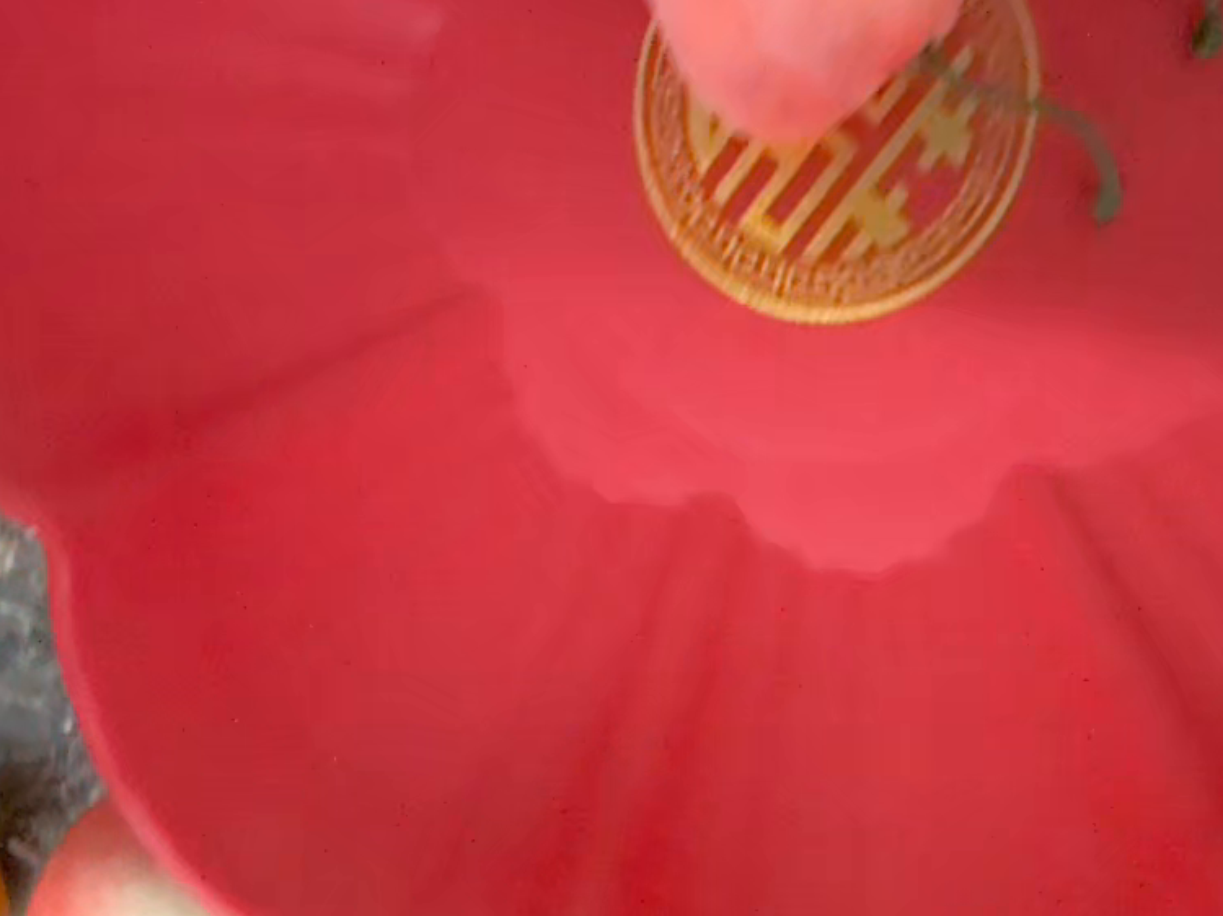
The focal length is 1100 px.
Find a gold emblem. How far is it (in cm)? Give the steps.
Pixel: (835, 220)
Edge pixels: (649, 205), (1037, 98)
Span in pixels = √((1037 − 649)² + (205 − 98)²) = 402 px
True span ≈ 5.9 cm
Distance from the camera = focal length × true span ÷ span in pixels = 1100 × 5.9 ÷ 402 = 16.1 cm
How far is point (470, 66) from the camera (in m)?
0.17
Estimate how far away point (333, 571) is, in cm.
16.4
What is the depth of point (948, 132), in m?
0.16
